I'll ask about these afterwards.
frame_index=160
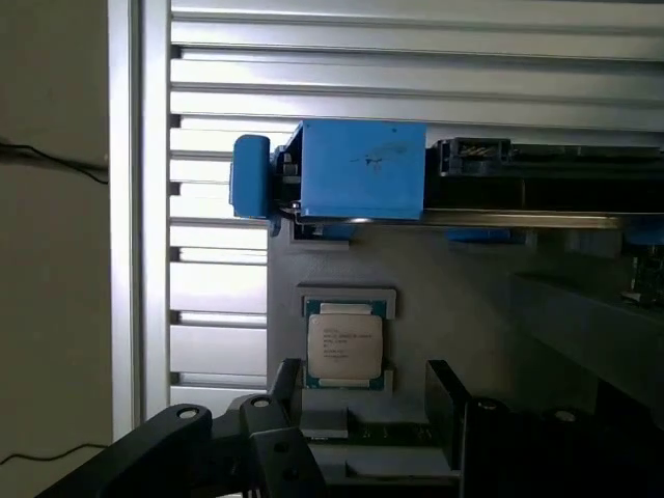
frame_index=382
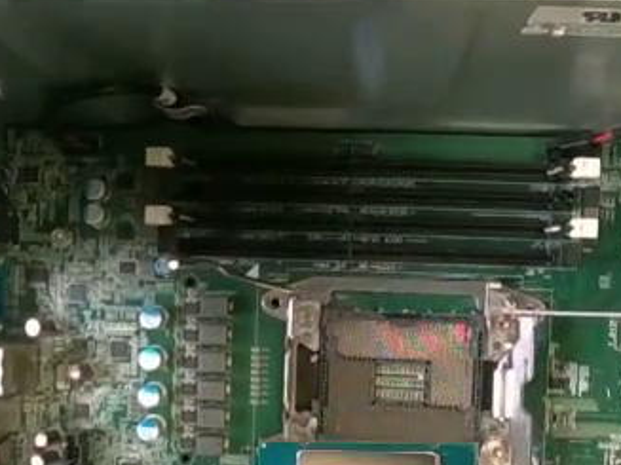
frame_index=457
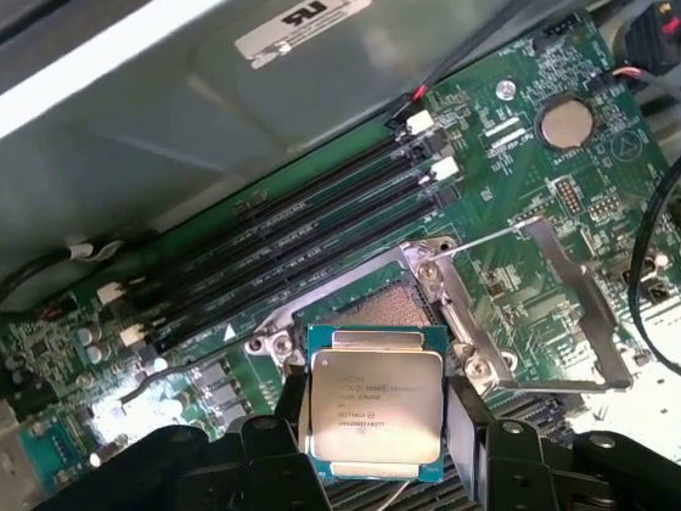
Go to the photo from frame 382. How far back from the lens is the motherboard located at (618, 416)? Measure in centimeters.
27 centimetres
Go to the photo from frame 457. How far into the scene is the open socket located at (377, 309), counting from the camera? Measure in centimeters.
21 centimetres
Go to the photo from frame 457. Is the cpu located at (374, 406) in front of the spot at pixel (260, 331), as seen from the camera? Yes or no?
yes
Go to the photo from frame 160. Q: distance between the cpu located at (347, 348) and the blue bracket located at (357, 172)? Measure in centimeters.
16 centimetres
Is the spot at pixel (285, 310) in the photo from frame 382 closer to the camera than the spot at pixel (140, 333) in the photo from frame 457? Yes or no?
no
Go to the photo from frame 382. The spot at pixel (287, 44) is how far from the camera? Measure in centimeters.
20 centimetres
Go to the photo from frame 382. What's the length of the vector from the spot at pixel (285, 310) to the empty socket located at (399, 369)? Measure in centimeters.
5 centimetres
